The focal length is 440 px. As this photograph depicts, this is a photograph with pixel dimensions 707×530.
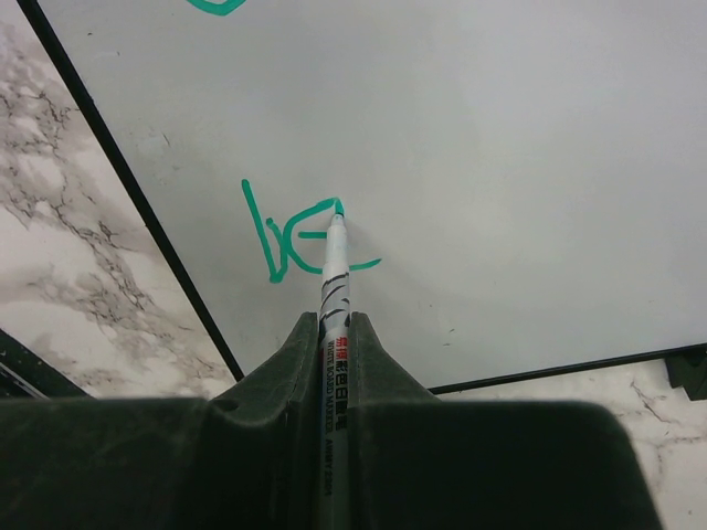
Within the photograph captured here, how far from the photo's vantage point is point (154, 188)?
17.4 centimetres

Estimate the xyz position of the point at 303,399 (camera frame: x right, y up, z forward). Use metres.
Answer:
(-0.010, -0.026, 0.084)

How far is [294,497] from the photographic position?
7.4cm

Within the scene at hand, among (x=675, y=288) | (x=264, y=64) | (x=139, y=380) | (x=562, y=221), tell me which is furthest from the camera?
(x=139, y=380)

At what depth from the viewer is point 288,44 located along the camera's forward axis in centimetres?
14.5

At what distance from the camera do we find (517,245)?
0.192 m

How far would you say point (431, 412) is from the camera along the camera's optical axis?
3.5 centimetres

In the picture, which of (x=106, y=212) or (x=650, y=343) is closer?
(x=650, y=343)

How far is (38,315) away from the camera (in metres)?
0.305

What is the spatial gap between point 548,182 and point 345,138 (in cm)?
8.4

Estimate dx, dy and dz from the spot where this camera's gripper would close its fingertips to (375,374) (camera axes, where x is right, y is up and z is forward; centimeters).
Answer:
(1.0, -0.3, -5.7)

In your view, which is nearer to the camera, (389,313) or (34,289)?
(389,313)

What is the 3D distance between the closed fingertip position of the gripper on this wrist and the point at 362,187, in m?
0.059

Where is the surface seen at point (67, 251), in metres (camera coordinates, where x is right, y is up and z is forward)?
(-0.206, 0.012, 0.306)

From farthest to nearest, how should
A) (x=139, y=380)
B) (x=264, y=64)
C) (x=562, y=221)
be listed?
(x=139, y=380), (x=562, y=221), (x=264, y=64)

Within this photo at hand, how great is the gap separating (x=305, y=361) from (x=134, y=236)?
0.814ft

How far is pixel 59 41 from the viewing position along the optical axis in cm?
14.3

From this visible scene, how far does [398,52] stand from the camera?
14.7 cm

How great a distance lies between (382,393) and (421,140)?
0.366 ft

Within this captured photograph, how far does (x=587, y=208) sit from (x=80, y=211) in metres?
0.321

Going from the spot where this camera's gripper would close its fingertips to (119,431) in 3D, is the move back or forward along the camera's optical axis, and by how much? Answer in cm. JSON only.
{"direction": "back", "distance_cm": 11.5}

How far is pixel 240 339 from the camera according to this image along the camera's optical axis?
0.723 feet

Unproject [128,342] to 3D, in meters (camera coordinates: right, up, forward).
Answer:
(-0.156, -0.052, 0.295)

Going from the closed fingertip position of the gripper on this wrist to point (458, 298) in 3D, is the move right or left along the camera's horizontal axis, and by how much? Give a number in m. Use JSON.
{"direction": "right", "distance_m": 0.055}

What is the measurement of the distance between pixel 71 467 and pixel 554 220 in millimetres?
189

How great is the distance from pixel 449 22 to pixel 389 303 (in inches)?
4.71

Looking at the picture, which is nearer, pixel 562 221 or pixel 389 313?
pixel 562 221
